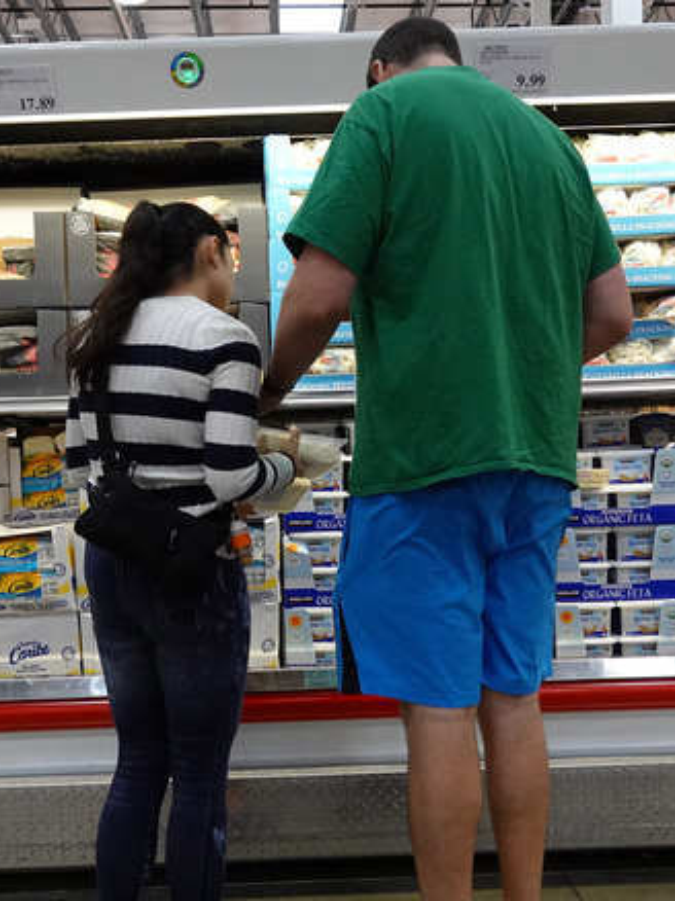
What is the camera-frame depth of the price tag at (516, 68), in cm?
220.7
